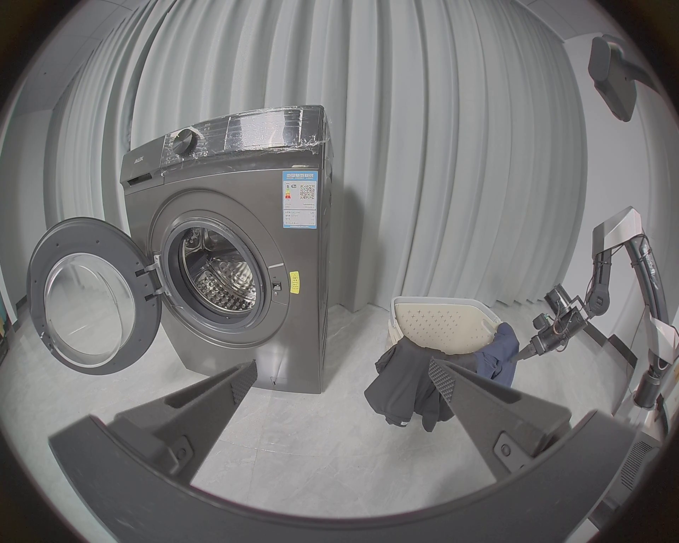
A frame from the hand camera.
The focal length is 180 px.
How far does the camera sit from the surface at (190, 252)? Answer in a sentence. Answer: The surface at (190, 252) sits 63.6 centimetres from the camera.
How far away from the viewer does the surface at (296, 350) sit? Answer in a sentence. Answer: The camera is separated from the surface at (296, 350) by 50.0 centimetres.
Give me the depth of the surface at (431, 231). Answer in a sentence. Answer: The camera sees the surface at (431, 231) at a depth of 93.2 centimetres.
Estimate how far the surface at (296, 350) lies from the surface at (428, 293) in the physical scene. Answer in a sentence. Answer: The real-world distance between the surface at (428, 293) and the surface at (296, 350) is approximately 98.4 centimetres.
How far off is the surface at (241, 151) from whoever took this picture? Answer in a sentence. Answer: From the lens, the surface at (241, 151) is about 28.9 centimetres away.
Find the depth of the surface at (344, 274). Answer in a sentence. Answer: Relative to the camera, the surface at (344, 274) sits at a depth of 106.9 centimetres.
